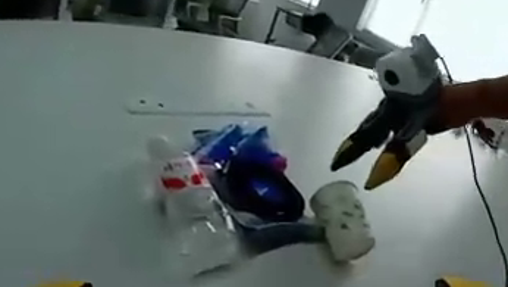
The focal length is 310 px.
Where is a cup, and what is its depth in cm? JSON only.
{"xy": [344, 218], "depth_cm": 34.4}
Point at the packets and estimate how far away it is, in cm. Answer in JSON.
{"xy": [238, 146], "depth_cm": 41.9}
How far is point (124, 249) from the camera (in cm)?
26.7
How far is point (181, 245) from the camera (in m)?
0.290
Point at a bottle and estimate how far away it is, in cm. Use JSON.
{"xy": [185, 199], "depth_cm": 29.0}
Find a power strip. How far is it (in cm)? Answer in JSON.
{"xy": [178, 108], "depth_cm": 54.0}
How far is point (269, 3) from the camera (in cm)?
371.8
